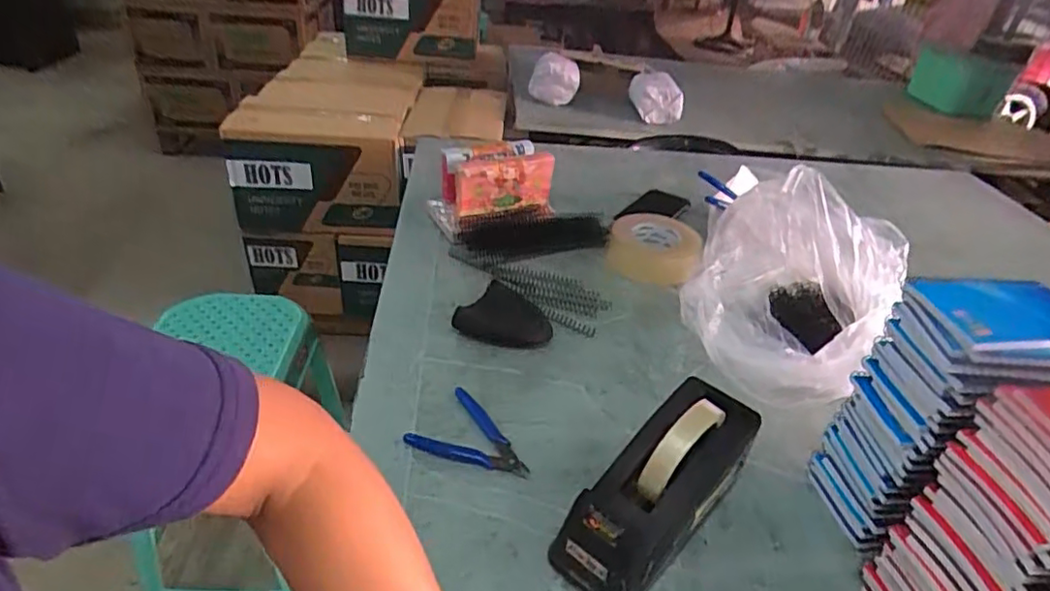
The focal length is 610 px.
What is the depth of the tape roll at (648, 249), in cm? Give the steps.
Opposite edges: (606, 248), (703, 248)
True size across the line of sight ≈ 14.6 cm
Size in pixels = 703 − 606 = 97 px
Depth = focal length × true size ÷ size in pixels = 610 × 14.6 ÷ 97 = 91.8 cm
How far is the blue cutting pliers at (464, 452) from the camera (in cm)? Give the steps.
Opposite edges: (454, 389), (529, 473)
True size across the line of sight ≈ 11.0 cm
Size in pixels = √((529 − 454)² + (473 − 389)²) = 113 px
Depth = focal length × true size ÷ size in pixels = 610 × 11.0 ÷ 113 = 59.4 cm
